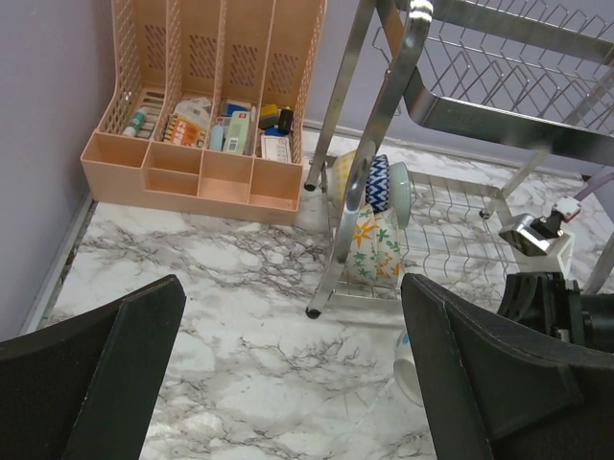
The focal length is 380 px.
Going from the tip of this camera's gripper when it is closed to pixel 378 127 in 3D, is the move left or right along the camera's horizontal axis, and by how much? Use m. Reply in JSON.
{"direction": "right", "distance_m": 0.074}

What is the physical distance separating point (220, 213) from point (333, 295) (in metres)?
0.24

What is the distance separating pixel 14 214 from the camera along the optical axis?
1.453ft

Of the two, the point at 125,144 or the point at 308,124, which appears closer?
the point at 125,144

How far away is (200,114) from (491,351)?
76.0cm

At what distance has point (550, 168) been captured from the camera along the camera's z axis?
988mm

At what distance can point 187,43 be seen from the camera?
71.2cm

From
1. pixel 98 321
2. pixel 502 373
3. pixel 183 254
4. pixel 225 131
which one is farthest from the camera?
pixel 225 131

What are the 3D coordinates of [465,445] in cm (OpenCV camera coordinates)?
(3.7, 5.1, 9.0)

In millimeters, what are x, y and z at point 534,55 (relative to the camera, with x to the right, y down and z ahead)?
(450, -361, 745)

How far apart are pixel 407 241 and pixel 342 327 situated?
9.17 inches

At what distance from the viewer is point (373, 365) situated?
21.38 inches

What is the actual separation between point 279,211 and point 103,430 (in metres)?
0.54

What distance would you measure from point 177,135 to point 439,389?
65.8 centimetres

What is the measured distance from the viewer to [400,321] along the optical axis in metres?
0.60

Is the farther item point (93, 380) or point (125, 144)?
point (125, 144)

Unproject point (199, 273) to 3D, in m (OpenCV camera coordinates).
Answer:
(-0.168, 0.058, 0.566)

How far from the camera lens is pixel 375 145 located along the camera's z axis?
0.39 m

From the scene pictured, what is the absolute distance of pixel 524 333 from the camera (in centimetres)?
8.4

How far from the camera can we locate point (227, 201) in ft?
1.99

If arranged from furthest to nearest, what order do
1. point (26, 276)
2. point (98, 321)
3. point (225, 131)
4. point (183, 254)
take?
1. point (225, 131)
2. point (183, 254)
3. point (26, 276)
4. point (98, 321)

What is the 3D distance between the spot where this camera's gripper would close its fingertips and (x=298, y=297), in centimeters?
43.9

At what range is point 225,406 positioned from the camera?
1.527 feet

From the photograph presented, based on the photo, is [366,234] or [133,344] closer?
[133,344]

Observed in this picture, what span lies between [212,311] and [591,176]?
1063mm

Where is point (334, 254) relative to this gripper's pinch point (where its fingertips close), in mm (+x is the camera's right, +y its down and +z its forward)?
(36, 5, 306)

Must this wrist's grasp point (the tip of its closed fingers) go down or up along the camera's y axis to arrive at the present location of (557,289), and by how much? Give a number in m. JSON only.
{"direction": "down", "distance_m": 0.031}
